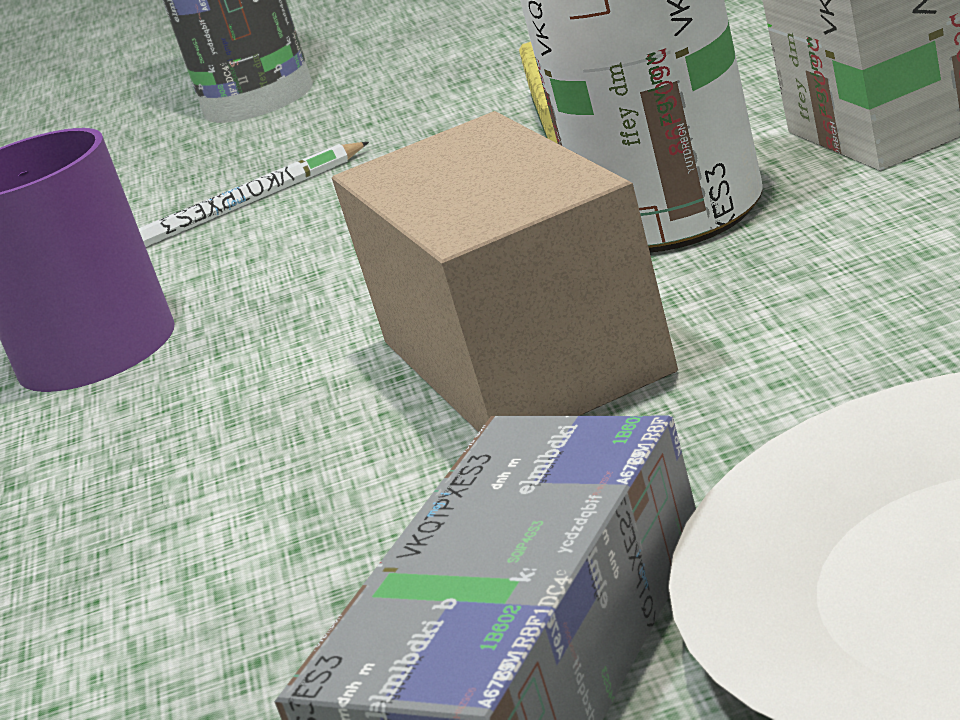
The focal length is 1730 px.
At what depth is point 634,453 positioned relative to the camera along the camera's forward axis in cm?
45.7

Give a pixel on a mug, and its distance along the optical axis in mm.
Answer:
(73, 265), 677 mm

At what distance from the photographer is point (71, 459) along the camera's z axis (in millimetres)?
640

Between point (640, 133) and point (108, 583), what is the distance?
0.820ft

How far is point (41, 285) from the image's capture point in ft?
2.219

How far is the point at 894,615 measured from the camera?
1.404 ft

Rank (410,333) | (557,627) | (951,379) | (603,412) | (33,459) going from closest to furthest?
(557,627)
(951,379)
(603,412)
(410,333)
(33,459)

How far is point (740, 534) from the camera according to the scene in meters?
0.460

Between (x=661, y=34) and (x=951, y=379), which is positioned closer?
(x=951, y=379)

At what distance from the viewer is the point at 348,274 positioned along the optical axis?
72.6 centimetres

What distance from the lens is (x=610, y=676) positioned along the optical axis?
0.432 meters

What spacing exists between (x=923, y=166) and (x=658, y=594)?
10.97 inches

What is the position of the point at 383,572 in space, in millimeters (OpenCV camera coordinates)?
(-24, 54, 438)

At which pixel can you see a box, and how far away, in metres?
[508,271], 0.538 metres

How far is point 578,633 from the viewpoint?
1.366 ft

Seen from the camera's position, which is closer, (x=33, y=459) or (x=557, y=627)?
(x=557, y=627)

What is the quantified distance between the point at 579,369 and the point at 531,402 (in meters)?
0.019

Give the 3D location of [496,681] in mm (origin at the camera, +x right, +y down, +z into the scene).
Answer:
(4, 72, 386)

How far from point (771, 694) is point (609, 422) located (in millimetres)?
103
